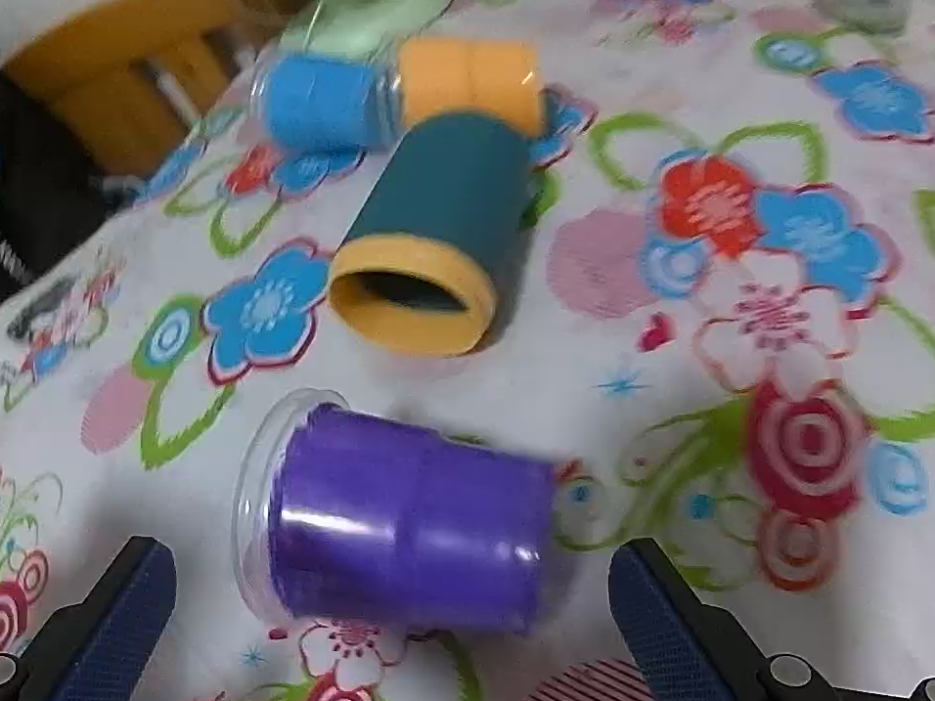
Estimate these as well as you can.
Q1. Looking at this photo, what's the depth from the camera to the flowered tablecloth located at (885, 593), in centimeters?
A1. 13.3 cm

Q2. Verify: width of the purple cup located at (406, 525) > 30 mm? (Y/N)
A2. Y

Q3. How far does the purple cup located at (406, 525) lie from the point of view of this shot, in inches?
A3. 6.1 in

